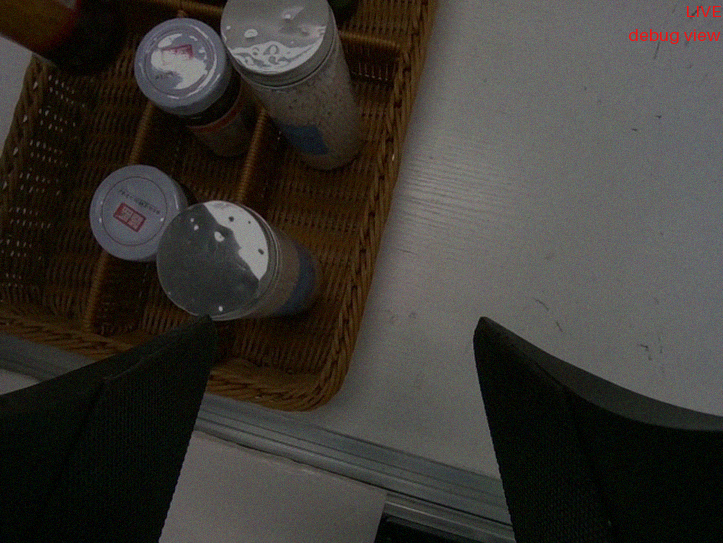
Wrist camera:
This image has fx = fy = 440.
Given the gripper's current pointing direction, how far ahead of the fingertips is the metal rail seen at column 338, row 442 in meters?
0.041 meters
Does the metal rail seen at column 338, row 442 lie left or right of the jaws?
Left
